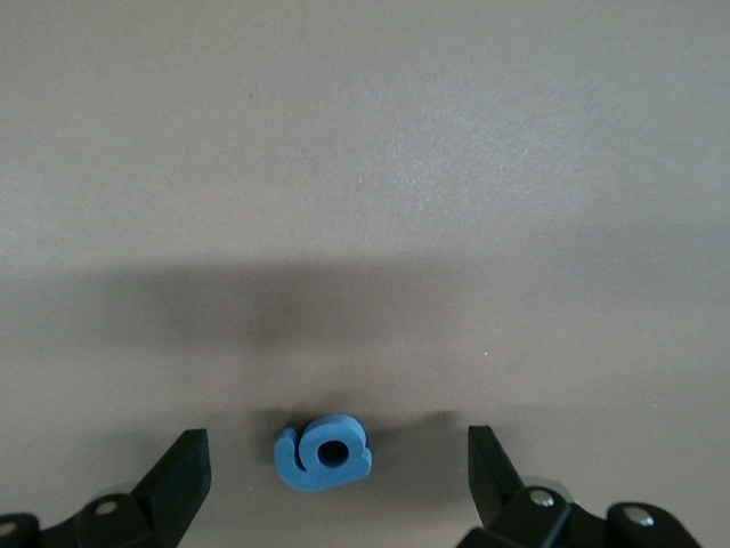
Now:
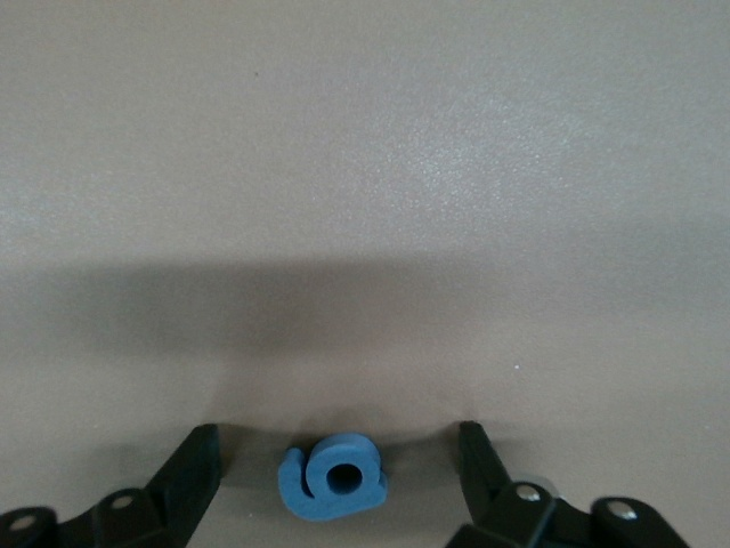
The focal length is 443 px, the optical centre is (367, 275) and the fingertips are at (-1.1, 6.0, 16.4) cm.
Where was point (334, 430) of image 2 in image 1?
[324, 411]
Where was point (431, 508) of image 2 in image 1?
[412, 480]
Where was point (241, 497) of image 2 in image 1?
[242, 471]
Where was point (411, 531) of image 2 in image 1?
[394, 501]
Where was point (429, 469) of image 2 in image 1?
[410, 445]
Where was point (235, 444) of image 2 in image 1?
[237, 425]
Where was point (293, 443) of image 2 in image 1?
[288, 423]
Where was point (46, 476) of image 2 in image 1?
[66, 456]
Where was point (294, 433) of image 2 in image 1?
[289, 413]
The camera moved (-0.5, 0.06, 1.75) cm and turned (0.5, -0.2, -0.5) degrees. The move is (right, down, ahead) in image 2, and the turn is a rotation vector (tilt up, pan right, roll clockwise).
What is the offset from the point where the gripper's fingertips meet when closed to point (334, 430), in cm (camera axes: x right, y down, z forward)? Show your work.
Match in image 1: (324, 411)
Lens distortion: small, but there's too little parallax to triangulate reliably
Depth by eye: about 14.4 cm
Right of the camera = (x - centre x) * depth / focal length = (334 - 367) * 14.4 / 443 = -1.1 cm
Down from the camera = (y - centre y) * depth / focal length = (430 - 275) * 14.4 / 443 = 5.0 cm
Offset = (right, down, depth) - fingertips = (-1.1, 5.0, 14.4) - (-1.1, 6.0, 16.4) = (0.0, -1.0, -2.0) cm
Between the fingers? maybe
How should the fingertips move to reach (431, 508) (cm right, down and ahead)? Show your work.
Match in image 1: (412, 480)
Lens distortion: small
Without the rotation = (412, 480) rotated by (-0.5, 0.2, 0.5) degrees = (412, 485)
Parallax in y = 485 - 508 = -23 px
Pixels from centre = 485 - 275 = 210 px
Depth = (focal length * move down - pixels from centre * move ahead) / parallax = (443 * 0.06 - 210 * 1.75) / (-23) = (26.58 - 367.5) / (-23) = -340.92 / (-23) = 14.8 cm
Right of the camera = (x - centre x) * depth / focal length = (431 - 367) * 14.8 / 443 = 2.1 cm
Down from the camera = (y - centre y) * depth / focal length = (508 - 275) * 14.8 / 443 = 7.8 cm
Offset = (right, down, depth) - fingertips = (2.1, 7.8, 14.8) - (-1.1, 6.0, 16.4) = (3.2, 1.8, -1.6) cm
Between the fingers? maybe
